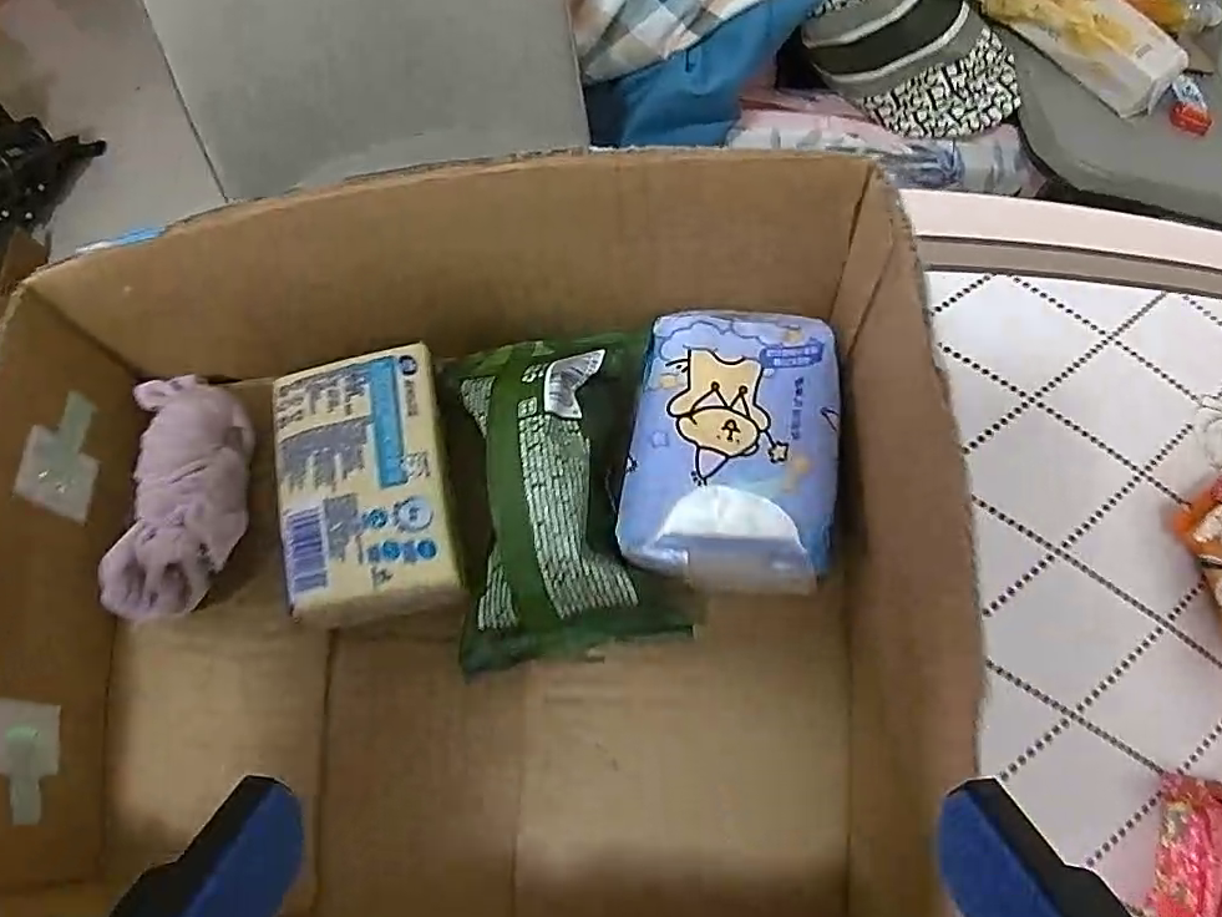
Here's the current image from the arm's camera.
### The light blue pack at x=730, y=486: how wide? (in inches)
2.6 inches

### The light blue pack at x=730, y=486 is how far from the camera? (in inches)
9.6 inches

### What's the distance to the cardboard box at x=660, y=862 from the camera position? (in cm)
24.8 centimeters

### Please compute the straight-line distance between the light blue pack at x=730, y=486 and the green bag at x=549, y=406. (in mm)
62 millimeters

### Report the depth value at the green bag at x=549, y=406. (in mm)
233 millimeters

